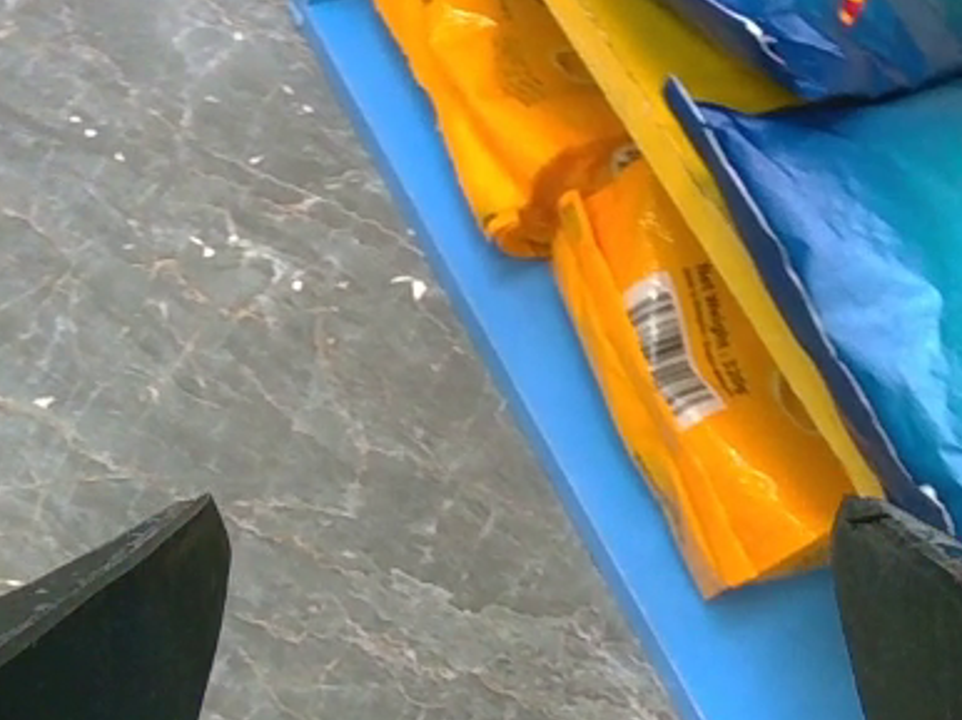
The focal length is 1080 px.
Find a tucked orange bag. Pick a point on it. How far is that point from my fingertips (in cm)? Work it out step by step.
Where the fingertips would meet: pixel (526, 521), depth: about 15.0 cm
Tucked orange bag: pixel (743, 477), depth: about 30.4 cm
Ahead = object depth - fingertip depth = 30.4 - 15.0 = 15.4 cm
Right of the fingertips: about 6.0 cm
Down from the fingertips: about 0.5 cm
Straight-line distance = sqrt(ahead^2 + right^2 + down^2) = sqrt(15.4^2 + 6.0^2 + 0.5^2) = 16.5 cm
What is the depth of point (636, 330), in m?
0.320
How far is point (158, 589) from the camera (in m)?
0.122
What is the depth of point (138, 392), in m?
0.335
